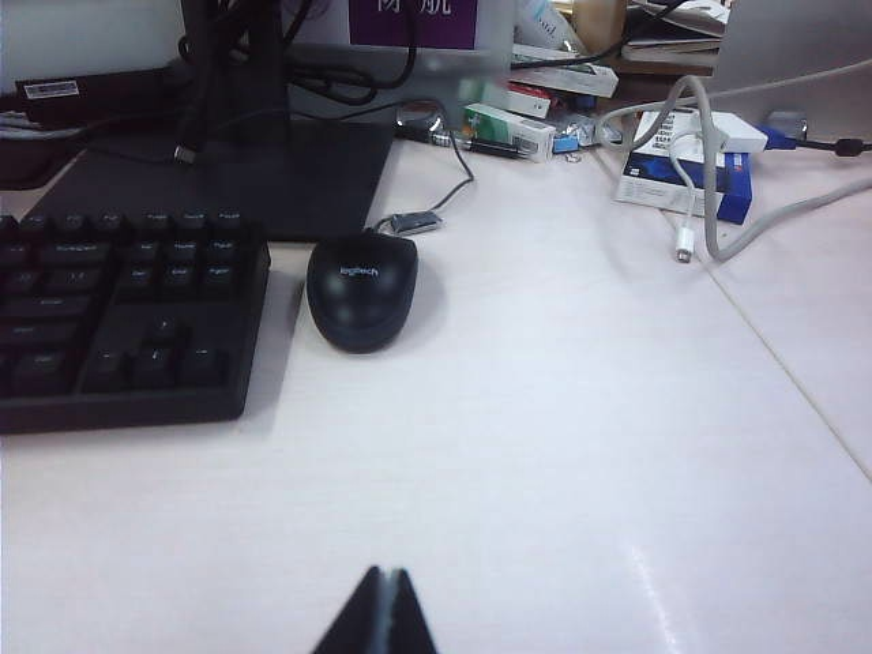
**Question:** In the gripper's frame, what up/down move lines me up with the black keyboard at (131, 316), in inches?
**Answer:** down 2.4

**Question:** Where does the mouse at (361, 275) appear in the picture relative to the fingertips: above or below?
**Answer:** above

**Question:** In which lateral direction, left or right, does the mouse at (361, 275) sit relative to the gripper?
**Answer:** left

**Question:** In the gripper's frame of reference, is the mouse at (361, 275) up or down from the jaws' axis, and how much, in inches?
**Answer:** down 2.2

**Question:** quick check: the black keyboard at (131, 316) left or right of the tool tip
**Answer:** left

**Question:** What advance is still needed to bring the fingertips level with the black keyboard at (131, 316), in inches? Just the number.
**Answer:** 7.8

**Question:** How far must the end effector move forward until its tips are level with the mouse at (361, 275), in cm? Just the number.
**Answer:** 23.7

